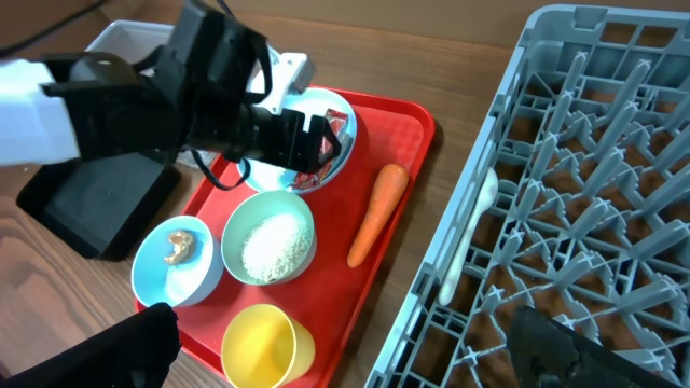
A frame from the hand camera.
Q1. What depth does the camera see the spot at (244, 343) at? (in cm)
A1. Roughly 34.3 centimeters.

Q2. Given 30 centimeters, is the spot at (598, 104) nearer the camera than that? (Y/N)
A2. N.

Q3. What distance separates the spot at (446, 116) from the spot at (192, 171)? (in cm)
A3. Roughly 39.5 centimeters.

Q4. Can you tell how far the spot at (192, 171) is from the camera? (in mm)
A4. Roughly 556 millimeters.

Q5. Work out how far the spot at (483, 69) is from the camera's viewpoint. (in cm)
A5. Roughly 49.0 centimeters.

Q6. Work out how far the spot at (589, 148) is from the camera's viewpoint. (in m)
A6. Roughly 0.388 meters.

